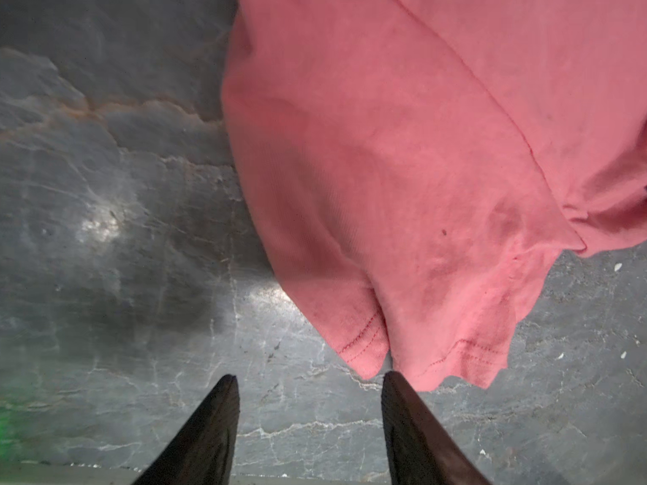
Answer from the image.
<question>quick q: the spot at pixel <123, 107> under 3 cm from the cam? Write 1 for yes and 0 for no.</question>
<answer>0</answer>
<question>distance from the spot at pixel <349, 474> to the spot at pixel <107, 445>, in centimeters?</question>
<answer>13.2 cm</answer>
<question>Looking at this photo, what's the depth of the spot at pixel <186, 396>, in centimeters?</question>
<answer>11.8 cm</answer>
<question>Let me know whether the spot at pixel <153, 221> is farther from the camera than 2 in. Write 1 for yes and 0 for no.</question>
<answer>1</answer>
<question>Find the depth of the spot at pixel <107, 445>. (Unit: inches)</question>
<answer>4.4 in</answer>
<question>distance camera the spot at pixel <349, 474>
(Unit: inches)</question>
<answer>6.9 in</answer>
